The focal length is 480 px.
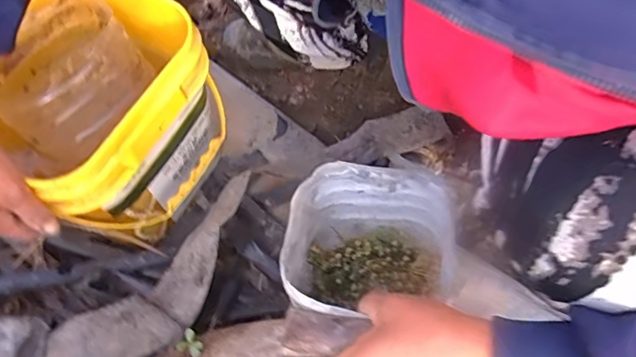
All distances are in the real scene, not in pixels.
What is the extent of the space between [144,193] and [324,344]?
283 millimetres

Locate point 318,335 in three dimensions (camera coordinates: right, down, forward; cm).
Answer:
(0.1, 11.3, 34.2)

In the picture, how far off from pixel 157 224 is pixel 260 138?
18.5 centimetres

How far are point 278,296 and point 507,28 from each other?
423 mm

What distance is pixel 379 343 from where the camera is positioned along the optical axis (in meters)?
0.312

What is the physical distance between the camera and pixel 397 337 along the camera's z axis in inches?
12.12

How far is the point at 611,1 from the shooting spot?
15.7 centimetres

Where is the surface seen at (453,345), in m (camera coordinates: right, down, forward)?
(0.083, 0.103, 0.290)

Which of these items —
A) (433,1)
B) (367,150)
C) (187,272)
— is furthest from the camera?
(367,150)

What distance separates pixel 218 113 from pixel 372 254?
25.6 cm

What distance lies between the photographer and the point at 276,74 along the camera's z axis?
2.319ft

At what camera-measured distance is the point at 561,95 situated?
0.229 meters

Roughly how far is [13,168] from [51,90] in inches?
3.65

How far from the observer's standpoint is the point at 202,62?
1.638ft

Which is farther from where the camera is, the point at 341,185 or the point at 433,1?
the point at 341,185

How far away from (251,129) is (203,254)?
0.712 ft

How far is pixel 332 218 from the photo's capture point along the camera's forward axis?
51.7 centimetres

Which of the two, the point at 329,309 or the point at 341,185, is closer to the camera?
the point at 329,309

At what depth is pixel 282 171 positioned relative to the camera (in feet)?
2.060

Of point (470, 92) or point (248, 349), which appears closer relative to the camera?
point (470, 92)

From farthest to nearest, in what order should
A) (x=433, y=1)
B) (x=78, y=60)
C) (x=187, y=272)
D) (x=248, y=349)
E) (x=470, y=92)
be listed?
(x=187, y=272)
(x=78, y=60)
(x=248, y=349)
(x=470, y=92)
(x=433, y=1)

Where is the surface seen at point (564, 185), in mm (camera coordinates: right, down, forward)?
(128, 4, 248)

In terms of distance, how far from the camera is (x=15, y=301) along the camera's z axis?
1.654 ft
